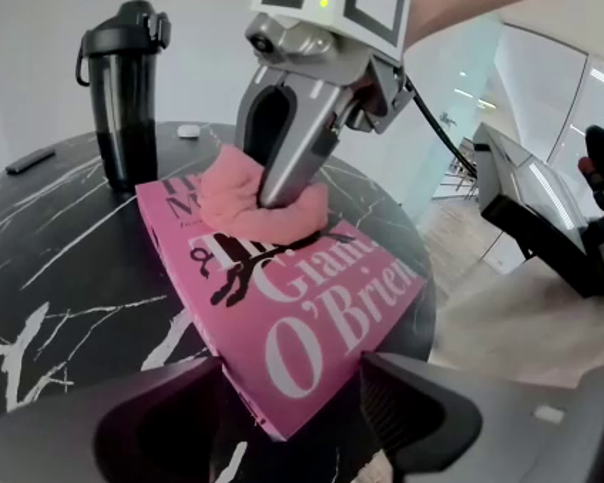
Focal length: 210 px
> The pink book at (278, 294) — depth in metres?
Approx. 0.124 m.
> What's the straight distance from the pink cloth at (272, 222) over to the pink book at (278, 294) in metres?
Approx. 0.053 m.
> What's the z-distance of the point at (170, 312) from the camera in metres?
Approx. 0.124 m.
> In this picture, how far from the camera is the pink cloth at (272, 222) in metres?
Approx. 0.152 m.
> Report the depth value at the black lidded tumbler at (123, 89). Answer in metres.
Approx. 0.153 m.
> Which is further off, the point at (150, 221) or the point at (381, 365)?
The point at (150, 221).
